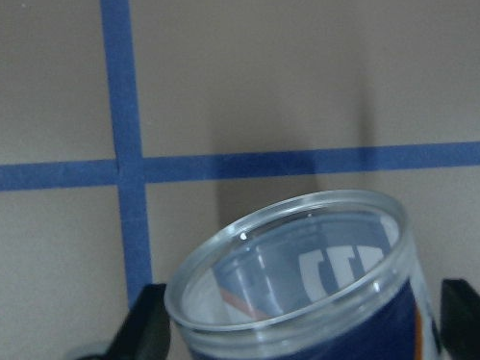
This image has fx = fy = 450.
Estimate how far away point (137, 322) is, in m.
0.12
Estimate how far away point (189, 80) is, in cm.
16.5
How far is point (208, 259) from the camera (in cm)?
16.5
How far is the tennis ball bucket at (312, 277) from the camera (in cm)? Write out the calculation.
True span ≈ 9.4 cm
Opposite edges: (173, 275), (421, 275)
Apparent span = 421 - 173 = 248 px
Distance from the camera = focal length × true span / apparent span = 450 × 9.4 / 248 = 17.1 cm
